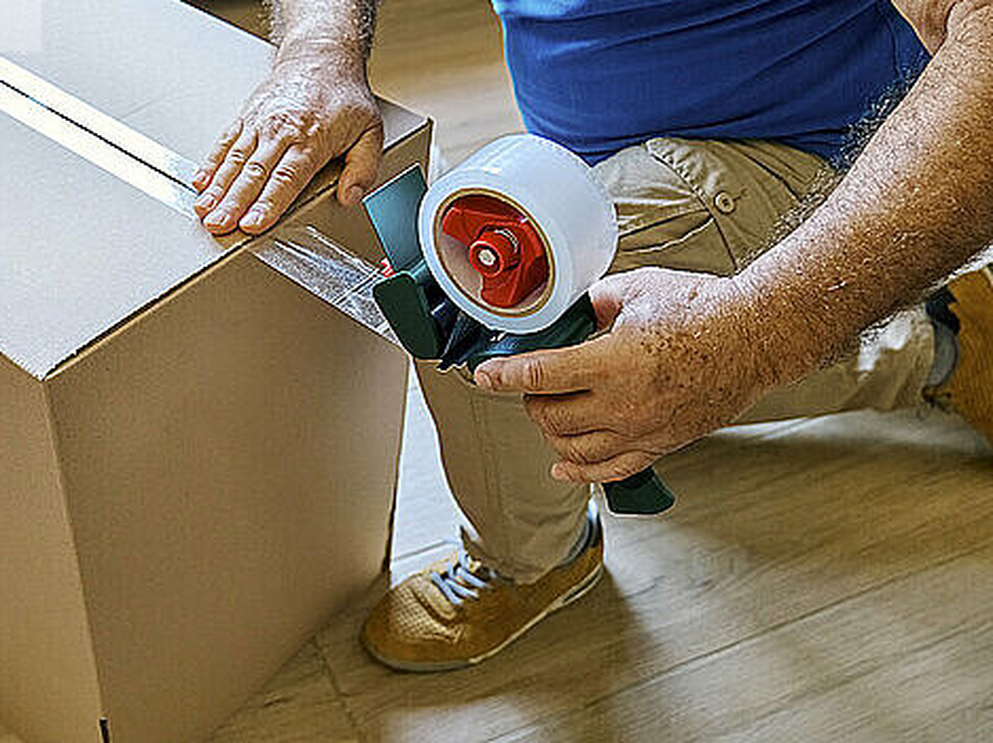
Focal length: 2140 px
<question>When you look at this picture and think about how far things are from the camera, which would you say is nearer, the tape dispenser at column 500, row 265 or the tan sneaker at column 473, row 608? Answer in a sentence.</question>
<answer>Between the tape dispenser at column 500, row 265 and the tan sneaker at column 473, row 608, the one closer to the camera is the tape dispenser.</answer>
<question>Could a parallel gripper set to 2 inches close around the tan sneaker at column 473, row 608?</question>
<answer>no</answer>
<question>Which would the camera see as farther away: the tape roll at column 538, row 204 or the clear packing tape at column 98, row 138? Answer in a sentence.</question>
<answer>Checking the tape roll at column 538, row 204 against the clear packing tape at column 98, row 138, the farther from the camera turns out to be the clear packing tape.</answer>
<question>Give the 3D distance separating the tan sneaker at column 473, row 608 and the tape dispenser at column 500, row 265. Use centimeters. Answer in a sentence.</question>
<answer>Between the tan sneaker at column 473, row 608 and the tape dispenser at column 500, row 265, the distance is 59.9 centimeters.</answer>
